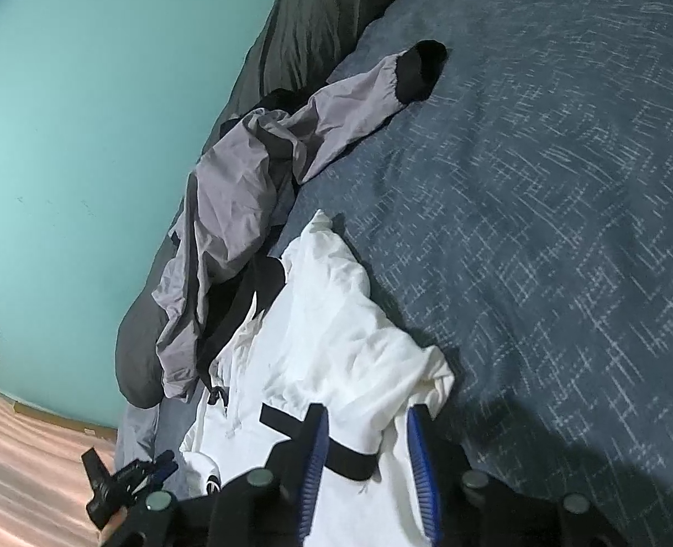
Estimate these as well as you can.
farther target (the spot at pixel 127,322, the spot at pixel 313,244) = the spot at pixel 127,322
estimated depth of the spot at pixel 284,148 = 50.6 cm
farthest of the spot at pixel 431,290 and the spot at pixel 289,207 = the spot at pixel 289,207
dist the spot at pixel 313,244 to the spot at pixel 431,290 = 11.9 cm
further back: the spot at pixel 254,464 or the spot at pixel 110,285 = the spot at pixel 110,285
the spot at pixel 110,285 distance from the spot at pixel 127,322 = 20.3 cm
